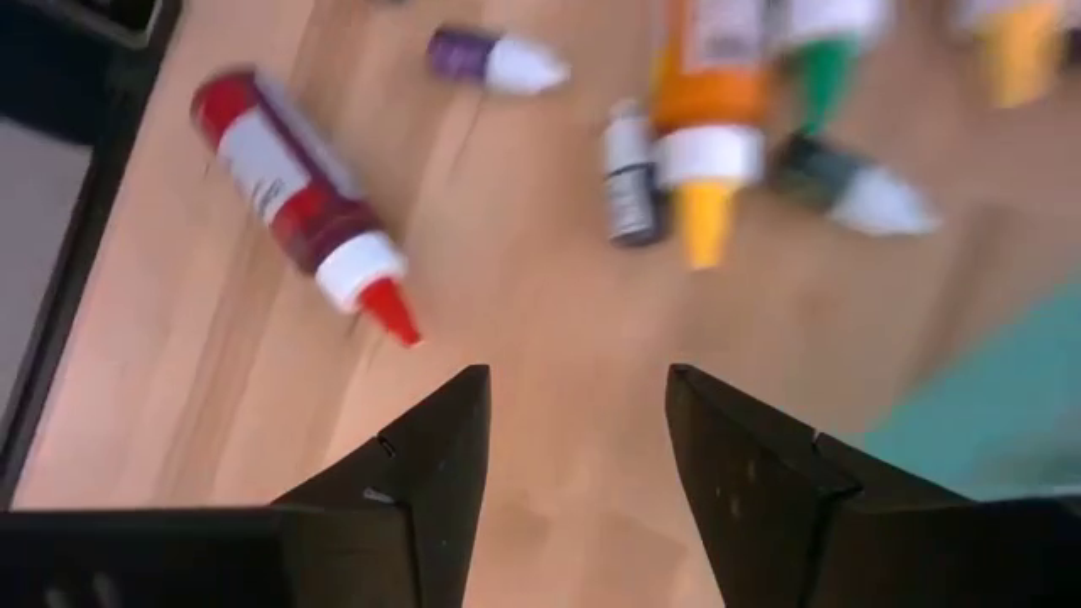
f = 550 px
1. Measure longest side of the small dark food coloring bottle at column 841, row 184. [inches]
2.0 in
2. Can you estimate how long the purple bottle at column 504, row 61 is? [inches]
2.0 in
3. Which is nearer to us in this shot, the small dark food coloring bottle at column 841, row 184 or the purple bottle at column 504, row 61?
the small dark food coloring bottle
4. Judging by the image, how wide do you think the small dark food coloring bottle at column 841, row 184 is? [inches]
0.8 in
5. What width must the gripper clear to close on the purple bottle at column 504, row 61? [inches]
0.7 in
